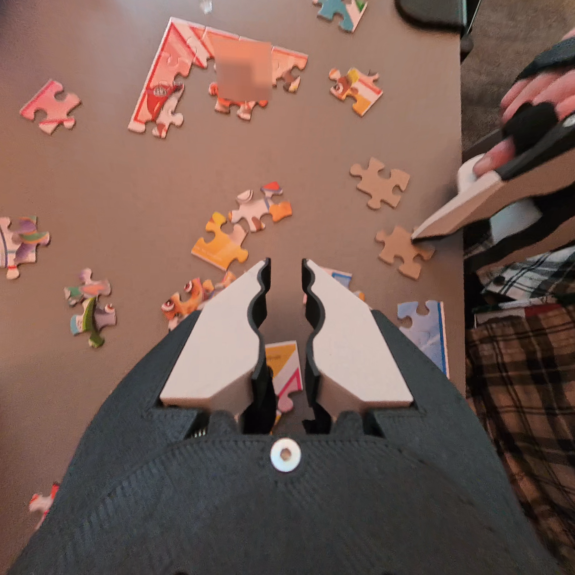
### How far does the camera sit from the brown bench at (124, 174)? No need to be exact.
The estimated depth of the brown bench at (124, 174) from the camera is 21 centimeters.

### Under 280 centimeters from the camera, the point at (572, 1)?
yes

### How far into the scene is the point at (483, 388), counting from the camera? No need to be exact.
In this image, the depth of the point at (483, 388) is roughly 28 centimeters.

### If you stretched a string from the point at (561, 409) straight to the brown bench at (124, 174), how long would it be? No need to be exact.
Measured in 3D, the distance from the point at (561, 409) to the brown bench at (124, 174) is 45 centimeters.

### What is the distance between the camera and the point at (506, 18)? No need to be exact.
The camera depth at the point at (506, 18) is 114 centimeters.

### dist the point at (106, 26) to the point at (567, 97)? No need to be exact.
A straight line from the point at (106, 26) to the point at (567, 97) would be 37 centimeters long.

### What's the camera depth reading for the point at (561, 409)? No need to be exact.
The camera is separated from the point at (561, 409) by 22 centimeters.

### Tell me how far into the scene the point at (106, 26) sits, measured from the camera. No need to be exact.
The point at (106, 26) is at a depth of 22 centimeters.

